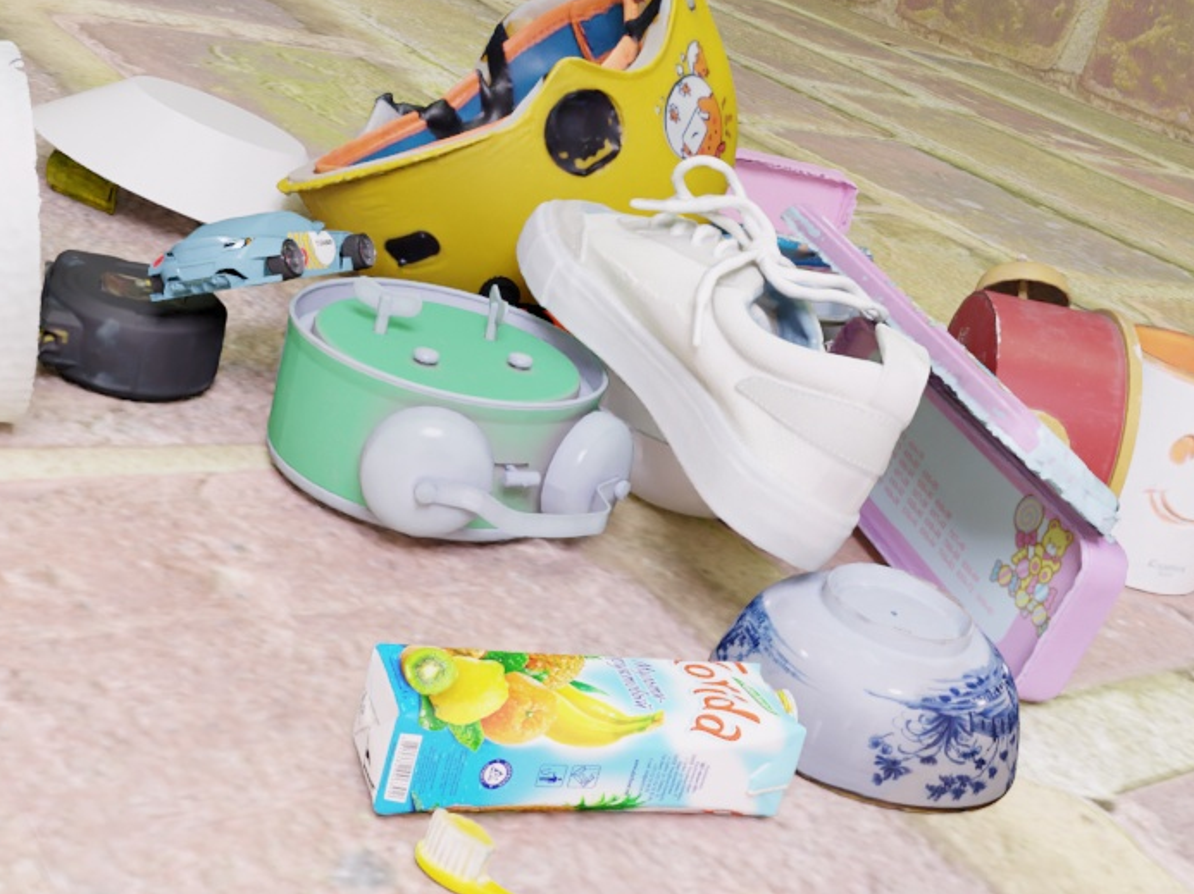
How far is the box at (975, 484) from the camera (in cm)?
63.5
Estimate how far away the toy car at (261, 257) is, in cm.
62.2
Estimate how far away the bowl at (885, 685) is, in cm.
54.2
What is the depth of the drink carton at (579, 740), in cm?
45.3
